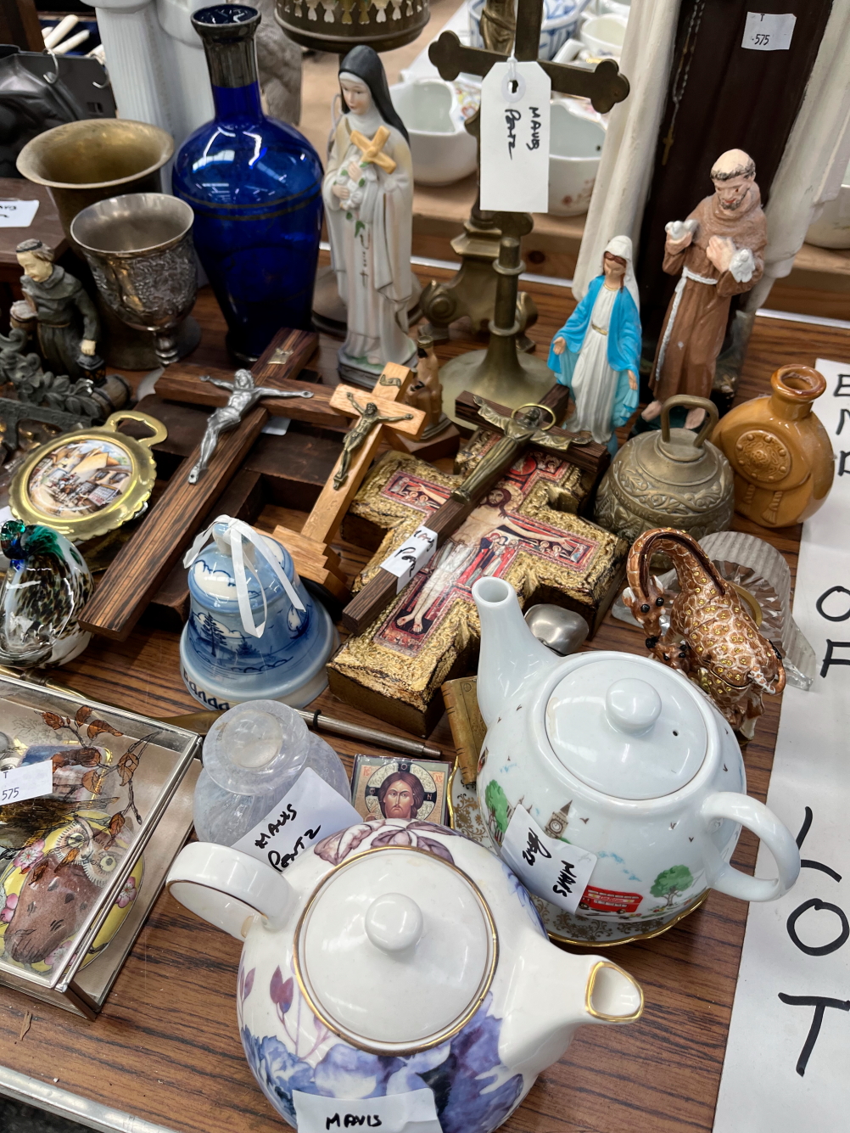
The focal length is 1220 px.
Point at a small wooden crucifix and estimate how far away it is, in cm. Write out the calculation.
Position in the image: (484, 480)
Endpoints: (342, 619), (568, 395)
Apparent size = sqrt((568 - 342)^2 + (619 - 395)^2) = 318 px
Physical size ≈ 18.0 cm
Distance from the camera = focal length * physical size / apparent size = 1220 * 18.0 / 318 = 69.1 cm
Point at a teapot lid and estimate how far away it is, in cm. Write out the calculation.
Position in the image: (396, 949)
Endpoints: (365, 1044), (428, 853)
Apparent size = sqrt((428 - 365)^2 + (1044 - 853)^2) = 201 px
Physical size ≈ 7.5 cm
Distance from the camera = focal length * physical size / apparent size = 1220 * 7.5 / 201 = 45.5 cm
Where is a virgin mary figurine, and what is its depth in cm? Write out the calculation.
Position in the image: (370, 219)
Endpoints: (360, 46), (373, 382)
Apparent size = sqrt((373 - 360)^2 + (382 - 46)^2) = 336 px
Physical size ≈ 20.2 cm
Distance from the camera = focal length * physical size / apparent size = 1220 * 20.2 / 336 = 73.3 cm
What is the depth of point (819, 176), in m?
0.700
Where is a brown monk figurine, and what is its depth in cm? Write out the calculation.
Position in the image: (707, 281)
Endpoints: (651, 419), (744, 152)
Apparent size = sqrt((744 - 651)^2 + (419 - 152)^2) = 283 px
Physical size ≈ 15.4 cm
Distance from the camera = focal length * physical size / apparent size = 1220 * 15.4 / 283 = 66.4 cm
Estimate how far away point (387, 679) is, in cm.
61.9
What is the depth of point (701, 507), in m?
0.665
